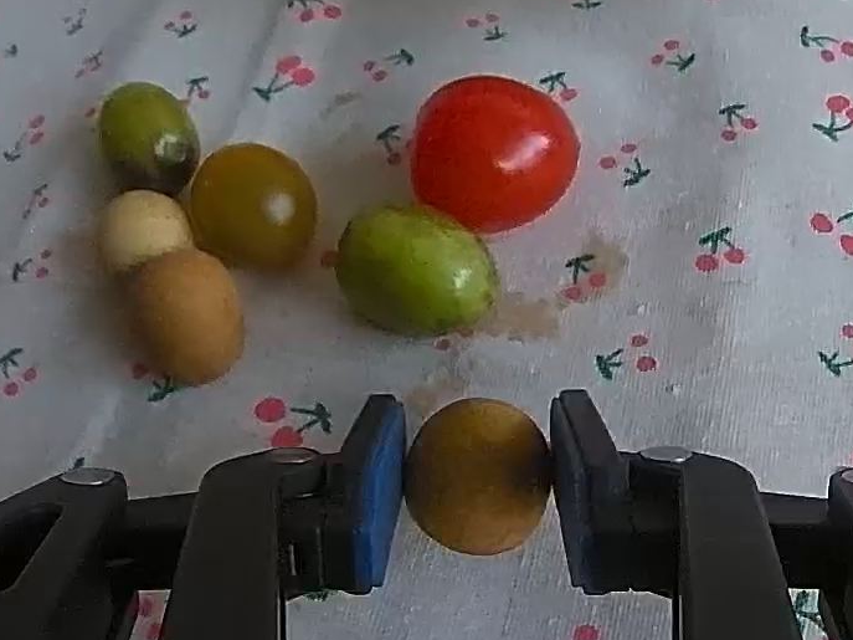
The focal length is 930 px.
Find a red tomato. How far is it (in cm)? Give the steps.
Position in the image: (492, 143)
Endpoints: (419, 114), (564, 191)
Span in pixels = sqrt((564 - 419)^2 + (191 - 114)^2) = 164 px
True span ≈ 3.7 cm
Depth = focal length * true span / span in pixels = 930 * 3.7 / 164 = 21.0 cm
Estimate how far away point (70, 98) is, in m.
0.273
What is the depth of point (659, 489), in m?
0.097
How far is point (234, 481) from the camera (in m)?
0.088
